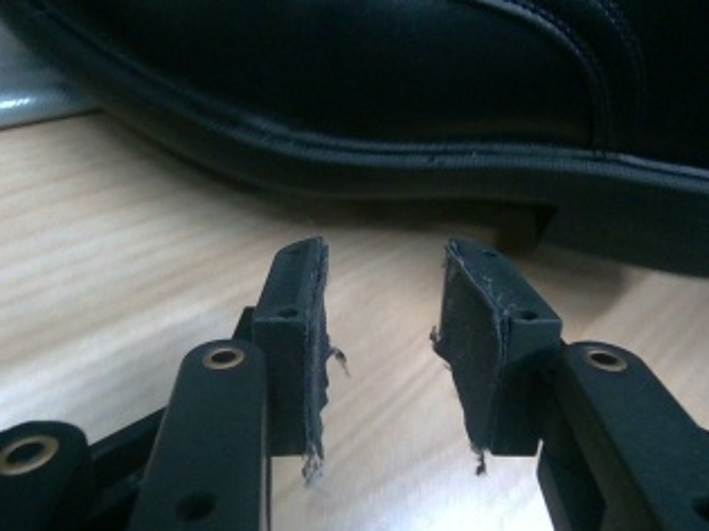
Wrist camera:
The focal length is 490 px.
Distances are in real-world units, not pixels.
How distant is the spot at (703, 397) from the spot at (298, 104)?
About 191 millimeters apart.

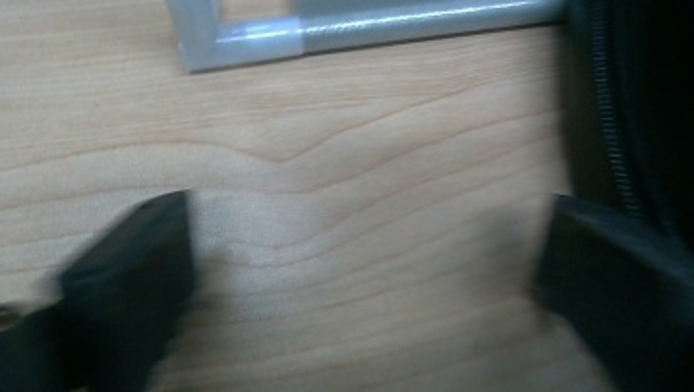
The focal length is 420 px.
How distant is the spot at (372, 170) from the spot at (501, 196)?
About 34 millimeters apart.

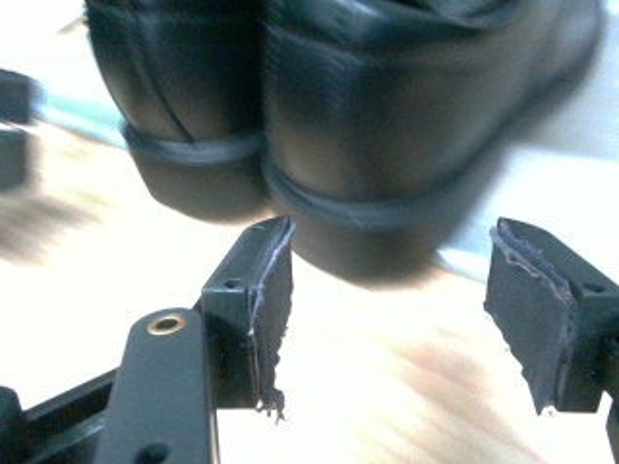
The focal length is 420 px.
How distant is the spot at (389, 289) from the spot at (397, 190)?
About 48 millimeters apart.

